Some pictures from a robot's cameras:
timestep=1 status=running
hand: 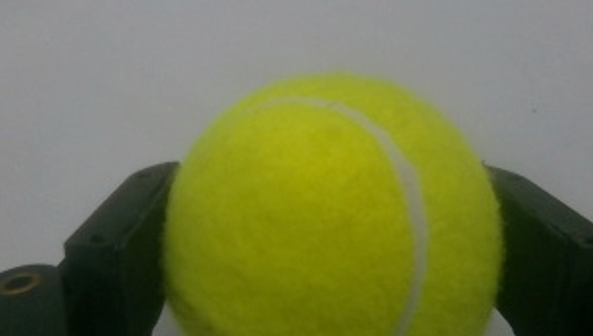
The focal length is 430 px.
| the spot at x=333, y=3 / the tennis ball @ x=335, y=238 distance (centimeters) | 17.1 |
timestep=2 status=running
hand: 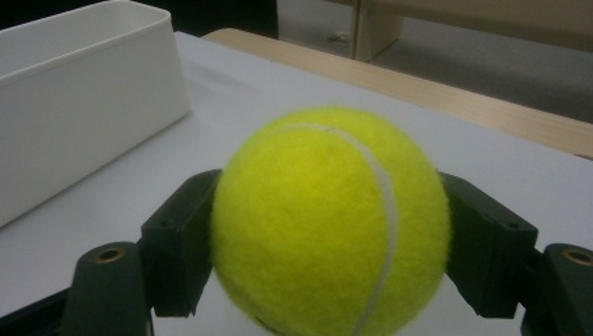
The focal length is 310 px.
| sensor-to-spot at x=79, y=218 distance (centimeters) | 22.5 |
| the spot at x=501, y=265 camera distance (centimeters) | 6.6 |
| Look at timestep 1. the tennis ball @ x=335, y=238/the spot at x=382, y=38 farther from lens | spot at x=382, y=38 |
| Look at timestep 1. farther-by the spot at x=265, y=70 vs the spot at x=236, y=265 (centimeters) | 11.4 |
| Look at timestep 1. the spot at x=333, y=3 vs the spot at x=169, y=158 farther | spot at x=333, y=3 |
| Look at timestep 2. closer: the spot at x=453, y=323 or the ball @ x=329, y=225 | ball @ x=329, y=225 |
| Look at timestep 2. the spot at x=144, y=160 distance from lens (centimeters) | 26.9 |
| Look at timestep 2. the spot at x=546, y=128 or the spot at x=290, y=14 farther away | spot at x=290, y=14 |
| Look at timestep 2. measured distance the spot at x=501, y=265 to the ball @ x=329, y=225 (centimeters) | 4.2 |
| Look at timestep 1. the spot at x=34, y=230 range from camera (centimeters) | 13.2 |
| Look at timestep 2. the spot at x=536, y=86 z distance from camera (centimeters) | 157.6 |
